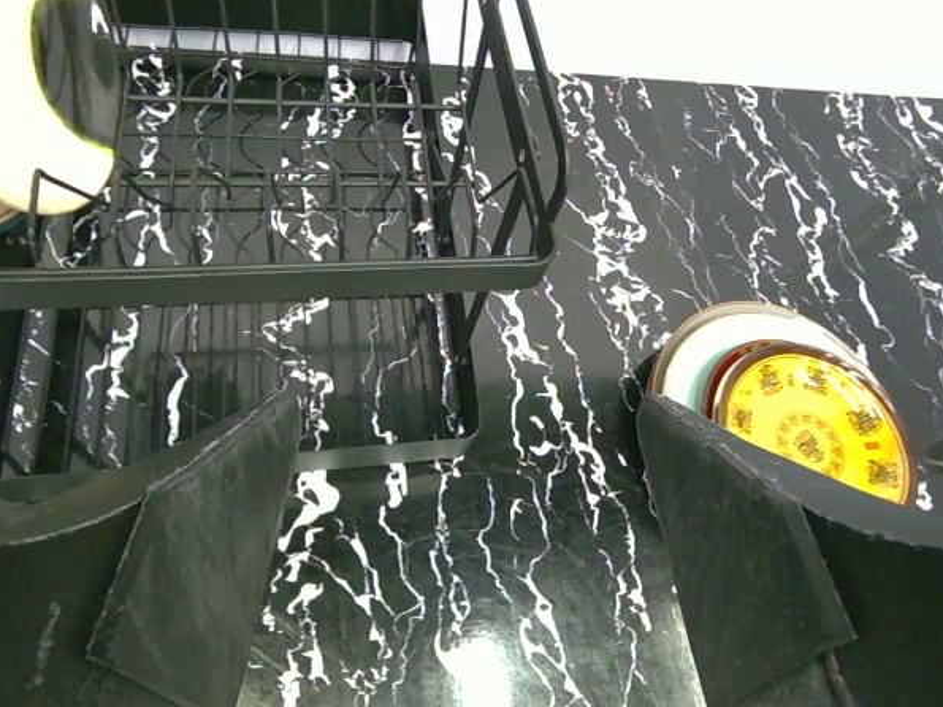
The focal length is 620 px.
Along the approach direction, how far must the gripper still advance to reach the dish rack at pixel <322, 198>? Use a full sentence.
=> The remaining forward travel before the fingers are even with the dish rack is 335 millimeters.
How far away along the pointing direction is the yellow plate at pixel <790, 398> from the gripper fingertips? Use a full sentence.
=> The approach depth from the fingertips to the yellow plate at pixel <790, 398> is about 178 millimeters.
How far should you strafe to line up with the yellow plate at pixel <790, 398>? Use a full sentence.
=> For the fingers to line up with the yellow plate at pixel <790, 398>, the hand should shift 230 millimeters right.
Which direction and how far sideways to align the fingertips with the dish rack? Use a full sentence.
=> To line the gripper up with the dish rack, it needs to move 132 millimeters left.
